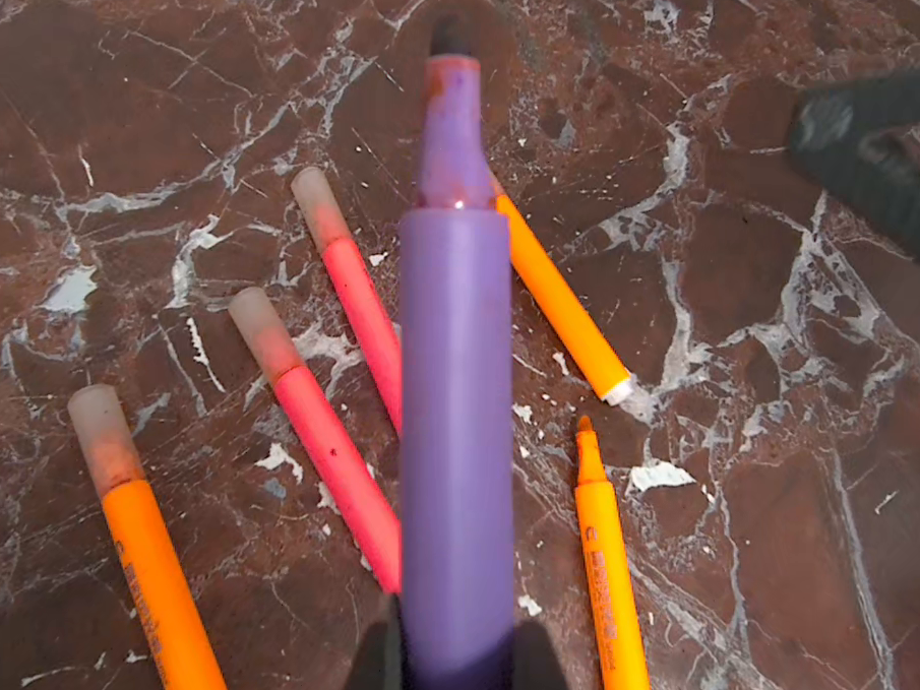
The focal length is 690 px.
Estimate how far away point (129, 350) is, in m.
0.260
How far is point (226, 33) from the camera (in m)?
0.335
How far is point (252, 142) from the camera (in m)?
0.311
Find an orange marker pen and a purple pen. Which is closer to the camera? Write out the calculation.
Orange marker pen: at (183, 653), depth: about 21.0 cm
Purple pen: at (454, 227), depth: about 8.7 cm
Comparison: 8.7 < 21.0
Closer to the camera: purple pen
